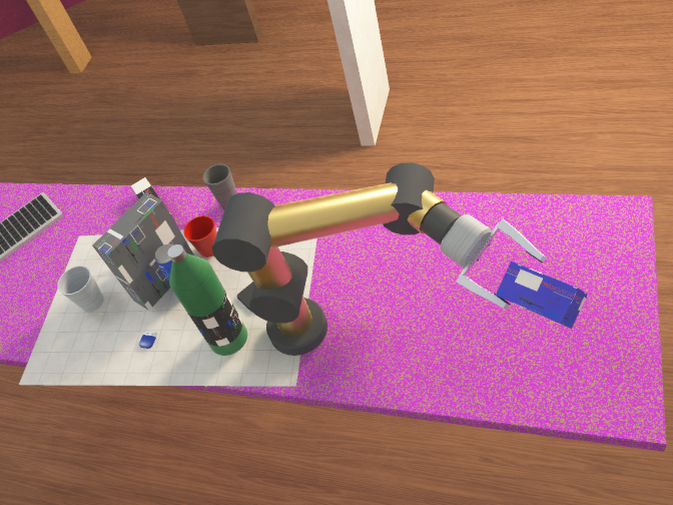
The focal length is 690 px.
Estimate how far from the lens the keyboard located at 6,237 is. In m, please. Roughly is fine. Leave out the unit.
1.8
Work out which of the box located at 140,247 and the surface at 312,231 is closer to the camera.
surface at 312,231
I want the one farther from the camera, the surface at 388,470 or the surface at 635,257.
surface at 388,470
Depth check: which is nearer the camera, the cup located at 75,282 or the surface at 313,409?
cup located at 75,282
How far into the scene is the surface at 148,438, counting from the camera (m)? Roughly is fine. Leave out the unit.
2.3
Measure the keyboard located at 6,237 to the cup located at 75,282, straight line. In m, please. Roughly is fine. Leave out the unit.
0.4
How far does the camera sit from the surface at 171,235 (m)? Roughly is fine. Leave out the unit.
1.6
